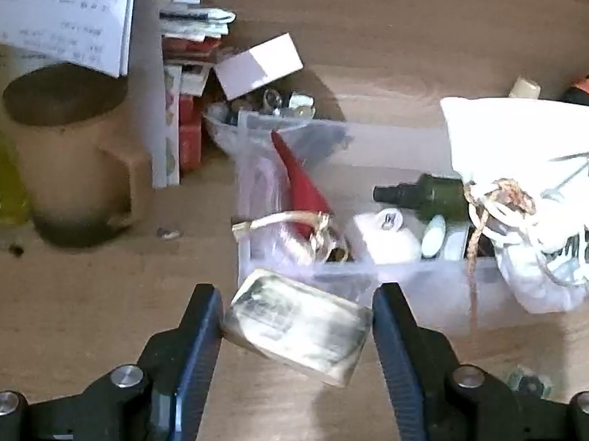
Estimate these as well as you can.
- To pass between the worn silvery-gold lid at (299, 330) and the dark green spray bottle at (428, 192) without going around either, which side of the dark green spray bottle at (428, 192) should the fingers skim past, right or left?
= left
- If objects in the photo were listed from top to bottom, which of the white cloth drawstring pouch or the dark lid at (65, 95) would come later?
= the white cloth drawstring pouch
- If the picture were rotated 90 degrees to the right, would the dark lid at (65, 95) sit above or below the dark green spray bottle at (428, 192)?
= above
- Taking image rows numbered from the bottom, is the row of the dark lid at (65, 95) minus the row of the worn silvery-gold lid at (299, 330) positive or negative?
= positive
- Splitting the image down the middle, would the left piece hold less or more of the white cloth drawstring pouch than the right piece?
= less
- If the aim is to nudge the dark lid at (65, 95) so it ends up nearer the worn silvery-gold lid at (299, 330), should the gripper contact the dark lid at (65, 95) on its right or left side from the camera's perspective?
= left
